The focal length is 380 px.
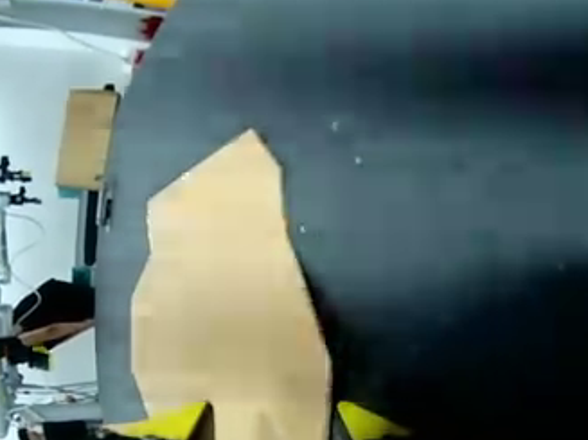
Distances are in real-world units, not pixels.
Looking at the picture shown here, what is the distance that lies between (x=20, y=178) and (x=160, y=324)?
142.0 cm

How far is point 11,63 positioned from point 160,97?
11.281 feet

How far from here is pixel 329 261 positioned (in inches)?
4.46

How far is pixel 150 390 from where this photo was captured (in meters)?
0.263

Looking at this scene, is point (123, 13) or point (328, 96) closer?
point (328, 96)

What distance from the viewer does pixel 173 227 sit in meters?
0.240

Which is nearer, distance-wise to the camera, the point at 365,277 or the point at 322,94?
the point at 365,277

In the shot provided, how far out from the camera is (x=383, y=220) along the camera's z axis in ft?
0.319

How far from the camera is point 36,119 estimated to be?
260.1 cm

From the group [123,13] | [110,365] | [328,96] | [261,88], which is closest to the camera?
[328,96]

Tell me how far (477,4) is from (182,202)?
0.646 feet

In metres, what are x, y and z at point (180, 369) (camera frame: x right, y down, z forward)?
(-0.068, 0.090, 0.208)

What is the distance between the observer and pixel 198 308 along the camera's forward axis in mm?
192

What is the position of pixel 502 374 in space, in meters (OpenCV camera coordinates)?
(0.043, 0.030, 0.063)

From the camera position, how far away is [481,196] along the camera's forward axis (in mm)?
74

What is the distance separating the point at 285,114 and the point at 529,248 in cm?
10.5

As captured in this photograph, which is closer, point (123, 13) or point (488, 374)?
point (488, 374)

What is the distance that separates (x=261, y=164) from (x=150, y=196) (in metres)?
0.204

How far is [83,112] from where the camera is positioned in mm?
1136

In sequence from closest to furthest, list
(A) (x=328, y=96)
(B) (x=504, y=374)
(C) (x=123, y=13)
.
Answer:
(B) (x=504, y=374) < (A) (x=328, y=96) < (C) (x=123, y=13)

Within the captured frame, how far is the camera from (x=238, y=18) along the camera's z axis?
197 mm

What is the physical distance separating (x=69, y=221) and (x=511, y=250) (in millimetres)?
3242

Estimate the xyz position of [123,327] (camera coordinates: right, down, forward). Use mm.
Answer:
(-199, 123, 394)
